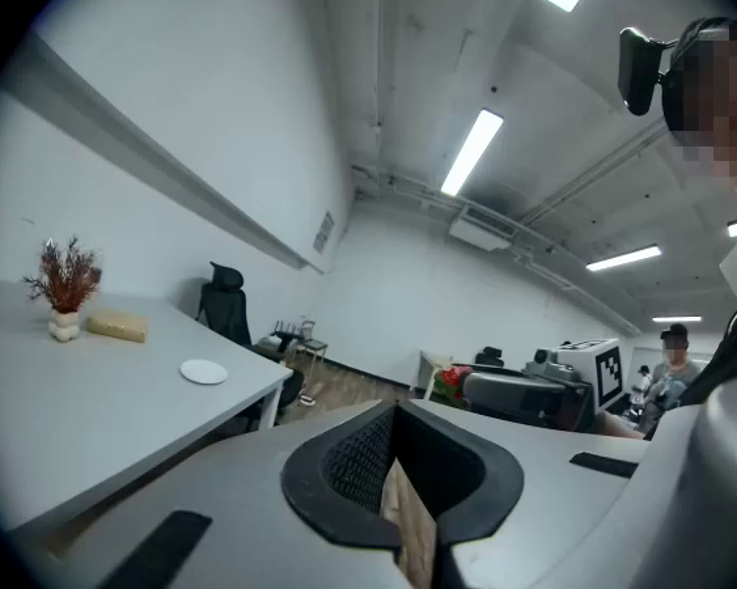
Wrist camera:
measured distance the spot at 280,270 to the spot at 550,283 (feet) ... 16.3
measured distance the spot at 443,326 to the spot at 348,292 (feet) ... 5.7
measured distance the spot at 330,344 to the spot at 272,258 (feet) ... 5.9
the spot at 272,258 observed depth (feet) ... 6.9
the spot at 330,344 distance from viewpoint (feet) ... 10.9
